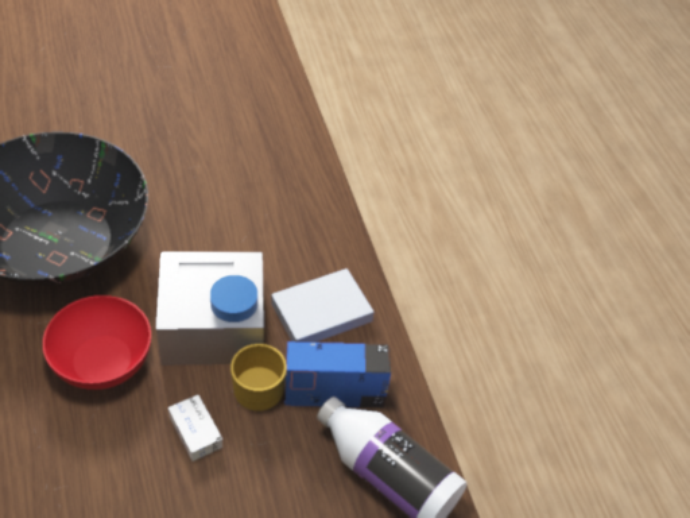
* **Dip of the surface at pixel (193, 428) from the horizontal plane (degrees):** 0
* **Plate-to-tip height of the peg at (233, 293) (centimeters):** 1.8
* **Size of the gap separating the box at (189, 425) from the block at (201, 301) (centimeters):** 5.1
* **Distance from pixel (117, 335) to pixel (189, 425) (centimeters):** 15.5
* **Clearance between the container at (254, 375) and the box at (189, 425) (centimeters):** 3.7
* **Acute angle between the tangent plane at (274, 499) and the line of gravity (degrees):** 90
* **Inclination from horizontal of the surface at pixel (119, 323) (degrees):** 51
